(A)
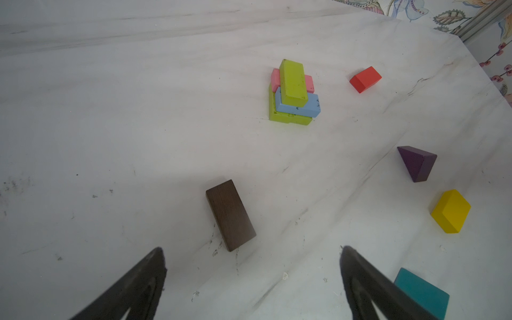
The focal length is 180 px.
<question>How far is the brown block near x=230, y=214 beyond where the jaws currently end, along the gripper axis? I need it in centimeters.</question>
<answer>7.4 cm</answer>
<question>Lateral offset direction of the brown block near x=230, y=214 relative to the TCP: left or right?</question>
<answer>left</answer>
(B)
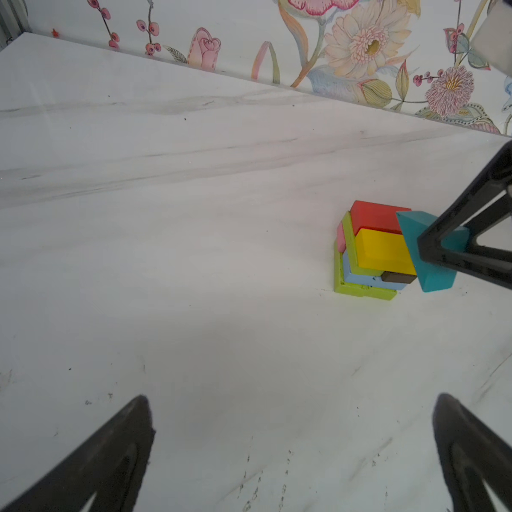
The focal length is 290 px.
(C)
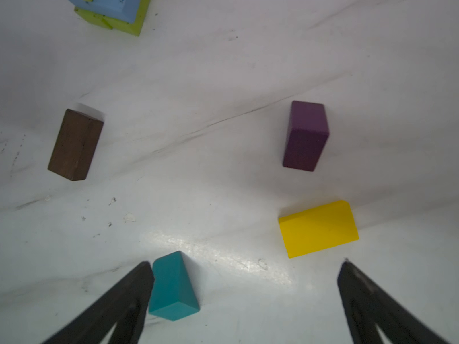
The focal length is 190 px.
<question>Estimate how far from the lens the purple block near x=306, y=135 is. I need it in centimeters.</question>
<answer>15.0 cm</answer>
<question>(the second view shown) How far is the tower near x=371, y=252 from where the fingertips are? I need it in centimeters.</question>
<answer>17.1 cm</answer>
